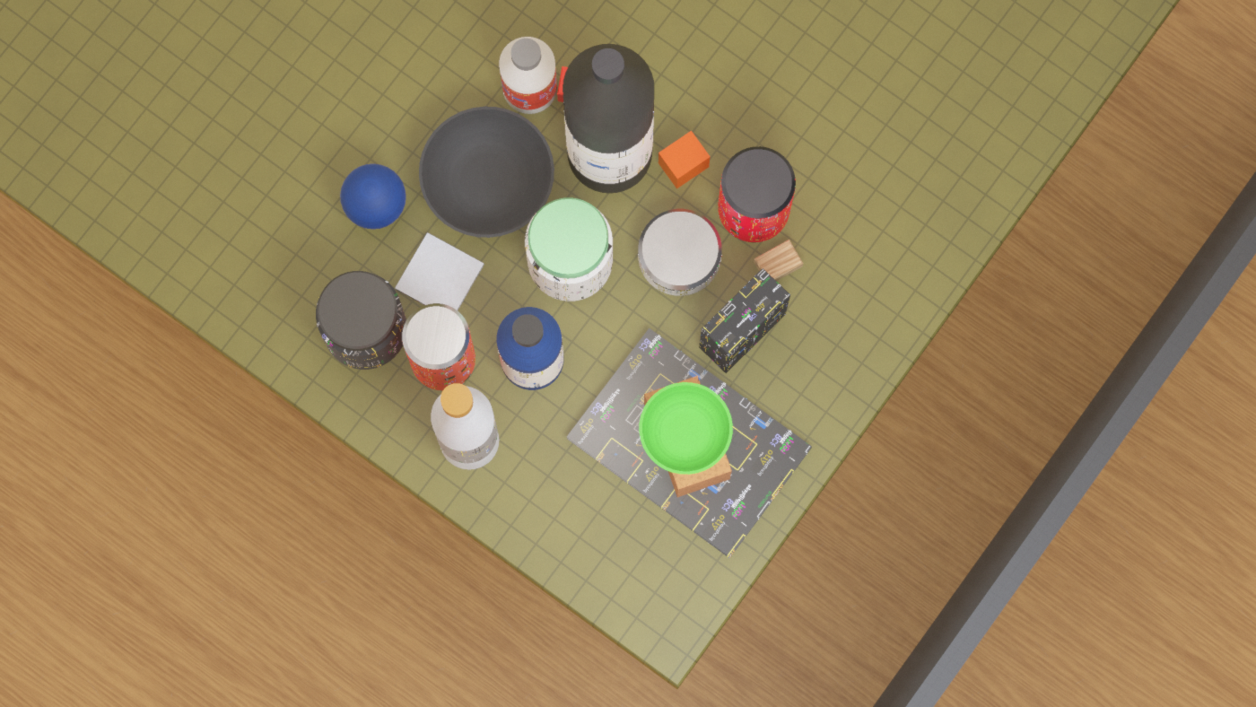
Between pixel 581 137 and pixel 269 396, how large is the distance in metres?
1.033

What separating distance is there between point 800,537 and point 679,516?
795mm

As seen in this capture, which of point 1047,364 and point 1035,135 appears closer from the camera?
point 1035,135

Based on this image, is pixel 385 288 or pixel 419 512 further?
pixel 419 512

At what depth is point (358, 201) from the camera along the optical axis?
2.939 metres

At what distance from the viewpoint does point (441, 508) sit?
294.1 cm

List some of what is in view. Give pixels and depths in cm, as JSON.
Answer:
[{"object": "can", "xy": [756, 194], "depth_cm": 289.1}, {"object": "block", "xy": [780, 260], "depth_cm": 297.4}]

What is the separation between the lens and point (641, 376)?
295.6cm

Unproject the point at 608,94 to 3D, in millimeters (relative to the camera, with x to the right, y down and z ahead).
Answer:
(-18, -243, 2737)

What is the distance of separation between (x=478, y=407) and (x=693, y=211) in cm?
34.0

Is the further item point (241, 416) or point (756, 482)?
point (241, 416)

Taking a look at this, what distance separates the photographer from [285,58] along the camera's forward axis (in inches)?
119.40

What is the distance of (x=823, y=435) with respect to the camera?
9.697 feet

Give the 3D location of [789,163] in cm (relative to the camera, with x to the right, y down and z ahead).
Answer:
(16.0, -18.8, 290.1)

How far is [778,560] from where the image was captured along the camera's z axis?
3.696 metres

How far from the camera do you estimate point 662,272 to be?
2.953 m

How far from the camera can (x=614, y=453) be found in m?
2.940

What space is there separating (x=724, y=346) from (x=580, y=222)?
188 millimetres
